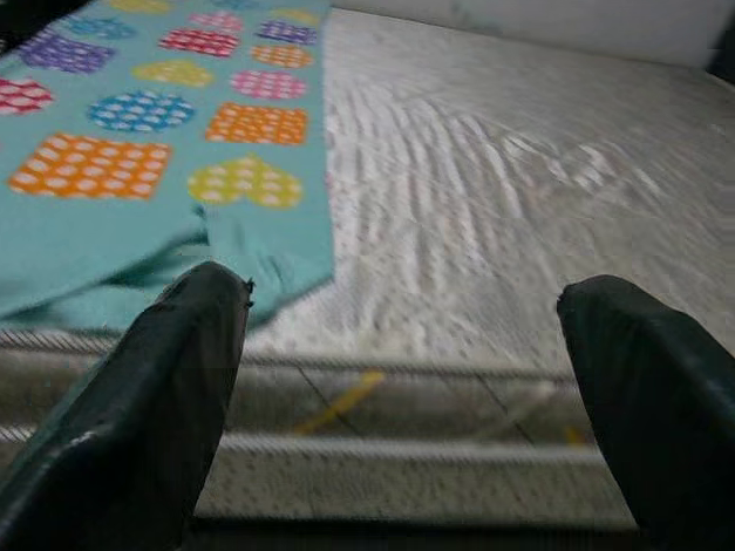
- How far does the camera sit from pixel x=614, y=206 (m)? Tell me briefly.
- Roughly 0.646 meters from the viewpoint.
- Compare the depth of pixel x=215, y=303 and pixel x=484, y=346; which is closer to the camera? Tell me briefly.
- Pixel x=215, y=303 is closest.
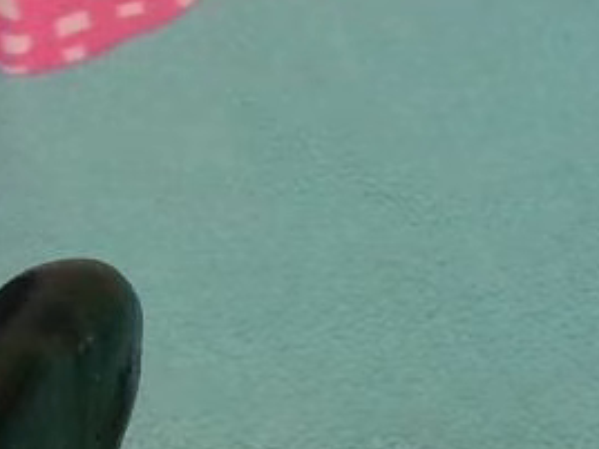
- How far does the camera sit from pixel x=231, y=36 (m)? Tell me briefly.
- Roughly 0.306 meters from the viewpoint.
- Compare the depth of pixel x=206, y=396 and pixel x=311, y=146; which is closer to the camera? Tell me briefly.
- Pixel x=206, y=396 is closest.
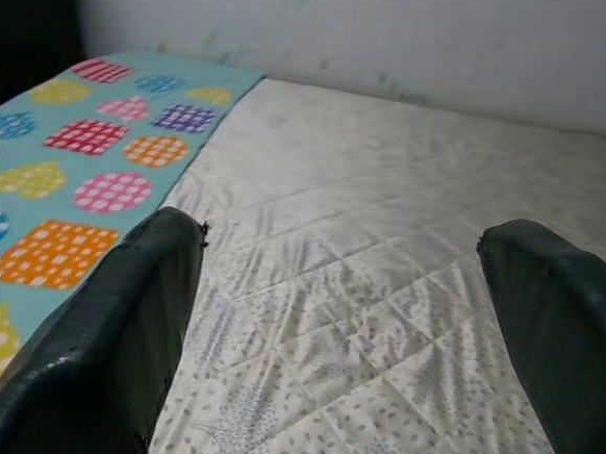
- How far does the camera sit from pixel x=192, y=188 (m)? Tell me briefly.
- Roughly 0.778 meters from the viewpoint.
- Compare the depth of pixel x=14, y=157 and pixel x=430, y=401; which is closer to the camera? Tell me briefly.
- Pixel x=430, y=401 is closest.
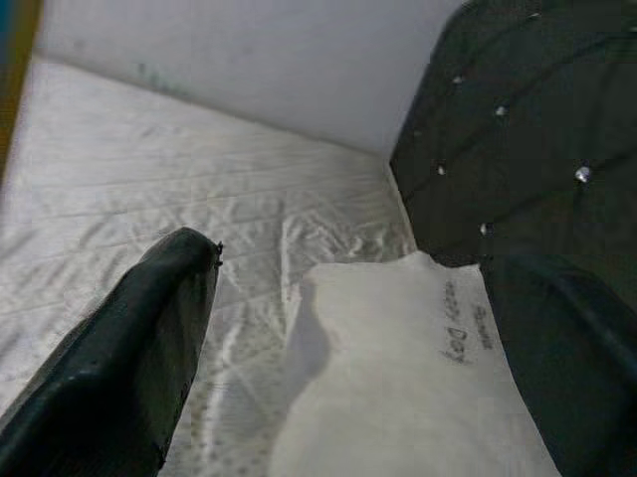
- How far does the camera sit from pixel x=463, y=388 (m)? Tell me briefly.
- Roughly 0.401 meters from the viewpoint.
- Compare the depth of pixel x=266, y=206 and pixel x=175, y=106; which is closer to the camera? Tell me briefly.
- Pixel x=266, y=206 is closest.
